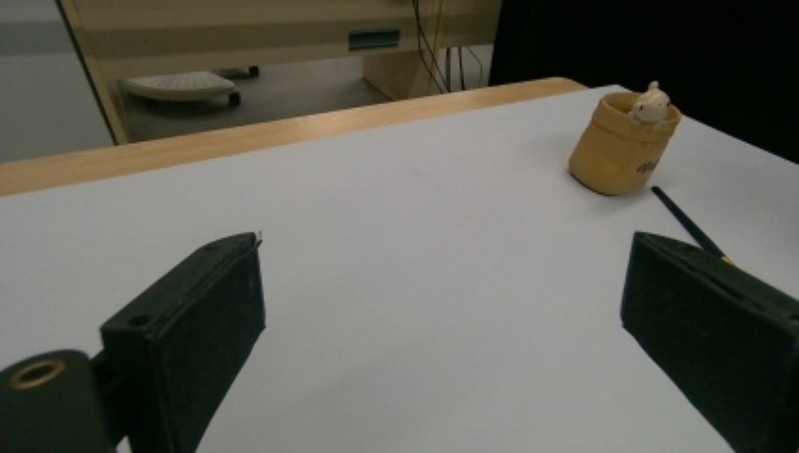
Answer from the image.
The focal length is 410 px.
Quick check: width of the tan sack-shaped cup? Roughly is fine. Reply in plain English.
Close to 7 centimeters.

Please determine how far apart the dark-handled brush at x=688, y=225 and the tan sack-shaped cup at x=624, y=142 are. Roughly is fine. Reply in plain English.
About 10 centimeters, straight-line.

